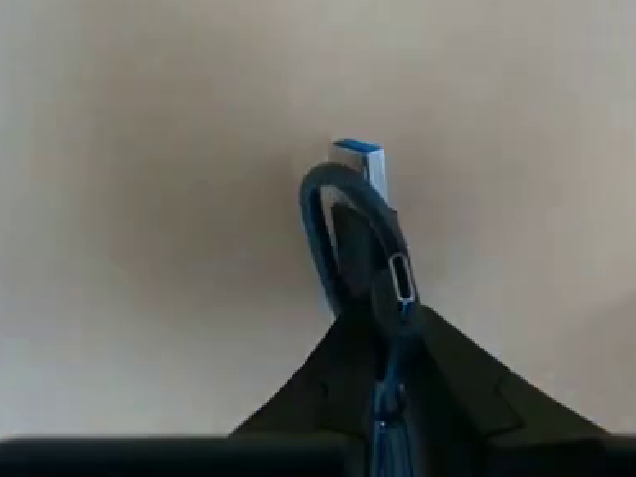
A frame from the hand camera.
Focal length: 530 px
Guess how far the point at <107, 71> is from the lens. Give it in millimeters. 94
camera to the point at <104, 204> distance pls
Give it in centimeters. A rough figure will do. 10
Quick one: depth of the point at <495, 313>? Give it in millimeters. 127
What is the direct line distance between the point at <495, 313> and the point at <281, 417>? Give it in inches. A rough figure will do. 3
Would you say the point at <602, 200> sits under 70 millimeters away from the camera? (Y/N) N
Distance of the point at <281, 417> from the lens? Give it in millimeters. 62
